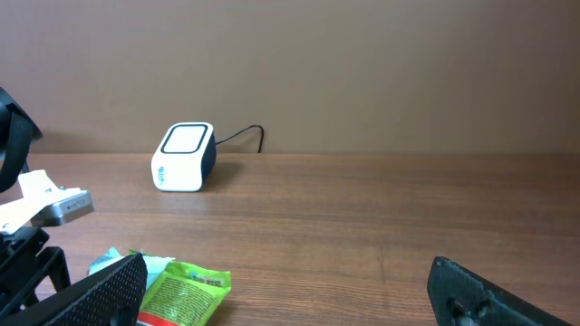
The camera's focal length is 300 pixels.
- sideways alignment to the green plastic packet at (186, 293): 92 millimetres to the left
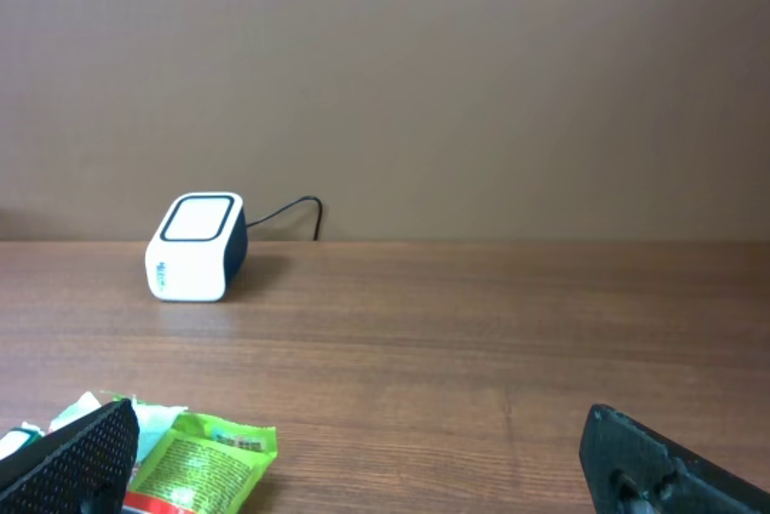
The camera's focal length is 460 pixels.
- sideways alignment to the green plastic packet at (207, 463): 88 millimetres to the left
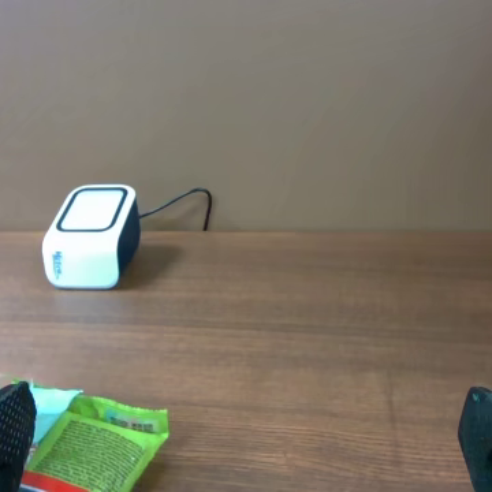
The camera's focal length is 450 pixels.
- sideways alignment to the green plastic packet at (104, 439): 88 millimetres to the left
